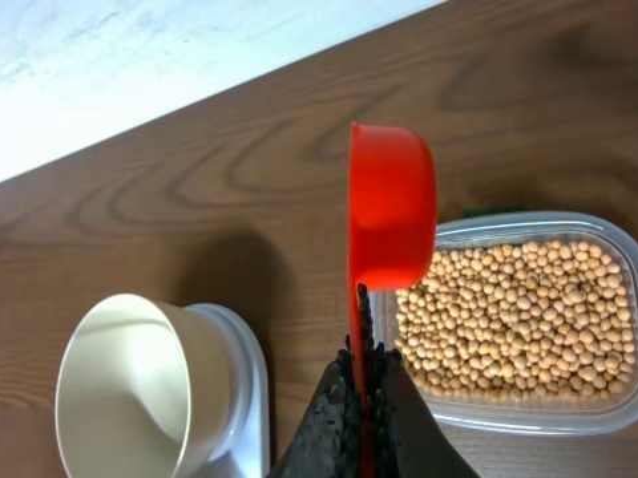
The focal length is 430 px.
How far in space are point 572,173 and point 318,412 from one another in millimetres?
293

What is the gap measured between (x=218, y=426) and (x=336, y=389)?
12.17 inches

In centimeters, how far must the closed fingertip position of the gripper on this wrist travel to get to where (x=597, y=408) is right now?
18.8

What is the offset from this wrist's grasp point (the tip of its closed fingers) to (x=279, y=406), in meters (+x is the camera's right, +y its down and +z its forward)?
(-0.042, 0.117, 0.298)

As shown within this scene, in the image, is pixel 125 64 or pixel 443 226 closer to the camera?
pixel 443 226

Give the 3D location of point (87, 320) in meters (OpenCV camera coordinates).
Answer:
(-0.201, 0.071, 0.391)

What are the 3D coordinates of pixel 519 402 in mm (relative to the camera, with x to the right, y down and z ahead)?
(113, 92, 234)

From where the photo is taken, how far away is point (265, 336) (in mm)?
413

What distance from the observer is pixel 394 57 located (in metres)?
0.38

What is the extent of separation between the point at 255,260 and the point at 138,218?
197 mm

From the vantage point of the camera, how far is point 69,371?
403mm

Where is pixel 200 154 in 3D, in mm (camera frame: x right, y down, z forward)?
(-134, -96, 501)

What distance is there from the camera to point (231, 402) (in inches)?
14.55

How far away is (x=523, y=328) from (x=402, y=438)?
0.21 metres

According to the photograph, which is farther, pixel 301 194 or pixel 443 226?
pixel 301 194

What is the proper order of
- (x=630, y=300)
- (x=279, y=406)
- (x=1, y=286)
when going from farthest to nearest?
(x=1, y=286)
(x=279, y=406)
(x=630, y=300)

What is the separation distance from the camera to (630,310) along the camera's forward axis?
8.36 inches

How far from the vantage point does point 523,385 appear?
0.773 ft

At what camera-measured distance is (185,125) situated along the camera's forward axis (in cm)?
52.3

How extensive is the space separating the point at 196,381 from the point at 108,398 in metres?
0.15

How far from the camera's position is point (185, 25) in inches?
15.41

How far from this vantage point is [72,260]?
23.87 inches

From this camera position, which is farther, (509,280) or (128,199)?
(128,199)

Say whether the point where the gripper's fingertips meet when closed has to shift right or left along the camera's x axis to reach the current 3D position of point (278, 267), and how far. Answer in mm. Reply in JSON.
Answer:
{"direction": "left", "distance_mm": 45}

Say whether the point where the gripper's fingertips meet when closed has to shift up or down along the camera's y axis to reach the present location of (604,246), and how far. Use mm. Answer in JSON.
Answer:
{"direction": "up", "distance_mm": 30}

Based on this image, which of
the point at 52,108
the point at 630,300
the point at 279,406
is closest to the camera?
the point at 630,300

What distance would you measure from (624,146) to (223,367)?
0.34 m
